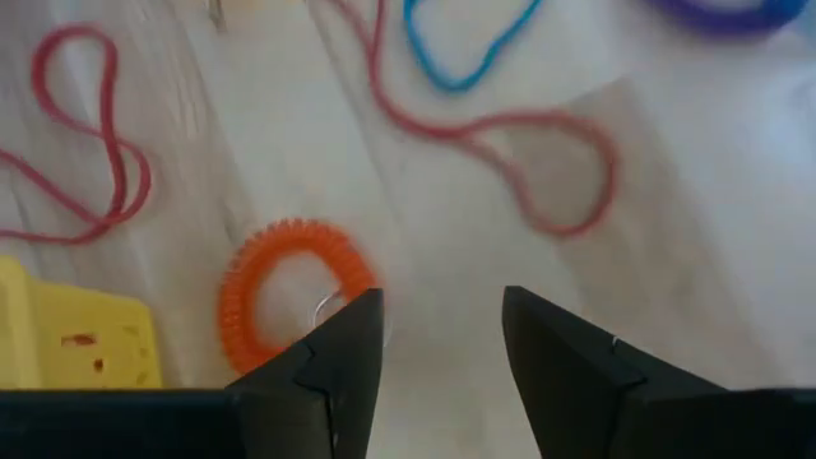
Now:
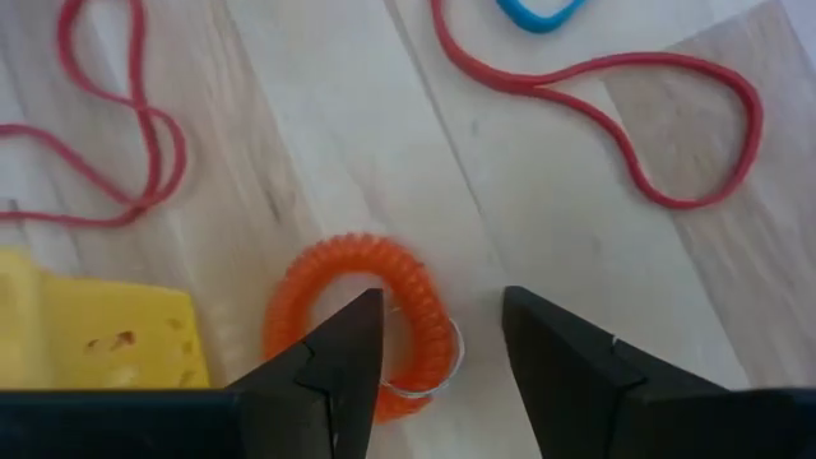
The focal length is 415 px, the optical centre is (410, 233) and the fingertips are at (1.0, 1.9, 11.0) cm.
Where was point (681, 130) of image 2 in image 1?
[563, 174]
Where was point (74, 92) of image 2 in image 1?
[45, 121]
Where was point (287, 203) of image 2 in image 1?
[240, 225]
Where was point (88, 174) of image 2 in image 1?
[55, 194]
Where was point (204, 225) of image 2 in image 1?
[164, 242]
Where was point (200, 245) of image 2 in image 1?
[160, 260]
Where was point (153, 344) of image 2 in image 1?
[116, 349]
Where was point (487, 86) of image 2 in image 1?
[412, 133]
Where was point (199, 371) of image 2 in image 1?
[153, 374]
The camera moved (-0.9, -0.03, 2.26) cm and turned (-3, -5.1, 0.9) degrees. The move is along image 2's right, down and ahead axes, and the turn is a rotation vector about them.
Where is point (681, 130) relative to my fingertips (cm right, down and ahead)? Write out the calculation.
Same point in image 1: (563, 174)
Lens distortion: small
With the camera's turn undone = (563, 174) rotated by (3, 5.1, -0.9) degrees = (607, 146)
Disparity in x = 607 - 681 = -74 px
Pixels from centre = 607 - 410 = 197 px
Depth = (focal length × move right - pixels from centre × move ahead) / disparity = (415 × (-0.9) - 197 × 2.26) / (-74) = (-373.5 - 445.22) / (-74) = -818.72 / (-74) = 11.1 cm
Right of the camera = (x - centre x) × depth / focal length = (681 - 410) × 11.1 / 415 = 7.2 cm
Down from the camera = (y - centre y) × depth / focal length = (130 - 233) × 11.1 / 415 = -2.8 cm
Offset = (right, down, depth) - fingertips = (7.2, -2.8, 11.1) - (1.0, 1.9, 11.0) = (6.2, -4.7, 0.1) cm
Between the fingers? no
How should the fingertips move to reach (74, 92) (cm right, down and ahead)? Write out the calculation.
Same point in image 1: (45, 121)
Lens distortion: small
With the camera's turn undone = (45, 121) rotated by (3, 5.1, -0.9) degrees = (100, 111)
Disparity in x = 100 - 74 = 26 px
Pixels from centre = 100 - 410 = -310 px
Depth = (focal length × move right - pixels from centre × move ahead) / disparity = (415 × (-0.9) - (-310) × 2.26) / 26 = (-373.5 - (-700.6)) / 26 = 327.1 / 26 = 12.6 cm
Right of the camera ≈ -10.4 cm
Down from the camera ≈ -4.4 cm
Offset = (right, down, depth) - fingertips = (-10.4, -4.4, 12.6) - (1.0, 1.9, 11.0) = (-11.4, -6.3, 1.6) cm
Between the fingers? no
